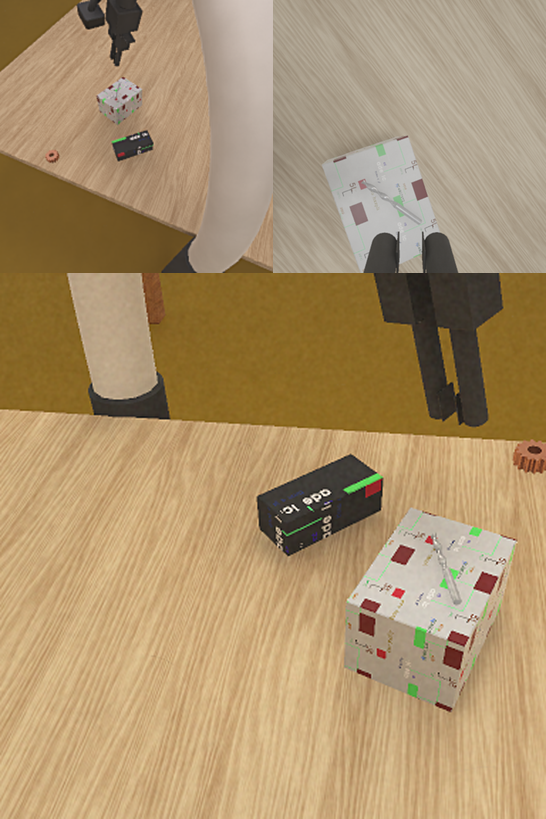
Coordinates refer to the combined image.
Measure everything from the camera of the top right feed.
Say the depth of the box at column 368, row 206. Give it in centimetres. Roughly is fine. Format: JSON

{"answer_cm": 25}

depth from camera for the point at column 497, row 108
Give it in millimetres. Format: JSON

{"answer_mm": 370}

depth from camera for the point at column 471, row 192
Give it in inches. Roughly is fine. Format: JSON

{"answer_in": 14}

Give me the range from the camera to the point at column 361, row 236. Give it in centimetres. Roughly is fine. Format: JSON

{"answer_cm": 25}

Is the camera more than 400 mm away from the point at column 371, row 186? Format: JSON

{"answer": false}

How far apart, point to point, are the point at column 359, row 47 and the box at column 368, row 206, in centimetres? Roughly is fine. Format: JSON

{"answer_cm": 19}

